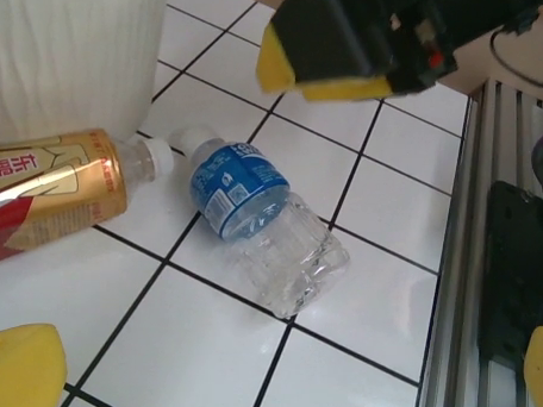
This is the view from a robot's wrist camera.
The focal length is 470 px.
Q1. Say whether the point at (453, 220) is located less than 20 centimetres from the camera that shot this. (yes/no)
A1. no

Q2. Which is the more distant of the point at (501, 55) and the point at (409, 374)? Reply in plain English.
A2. The point at (501, 55) is the farther one.

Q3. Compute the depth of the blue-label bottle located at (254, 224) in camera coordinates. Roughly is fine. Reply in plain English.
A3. Roughly 34 centimetres.

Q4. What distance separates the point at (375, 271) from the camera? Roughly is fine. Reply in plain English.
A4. Maybe 38 centimetres.

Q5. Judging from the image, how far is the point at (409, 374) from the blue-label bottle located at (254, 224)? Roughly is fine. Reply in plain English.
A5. Estimated: 15 centimetres.

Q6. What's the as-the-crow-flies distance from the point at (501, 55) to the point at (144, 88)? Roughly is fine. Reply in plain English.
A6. Roughly 47 centimetres in a straight line.

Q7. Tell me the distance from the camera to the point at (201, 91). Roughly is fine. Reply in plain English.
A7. Estimated at 47 centimetres.

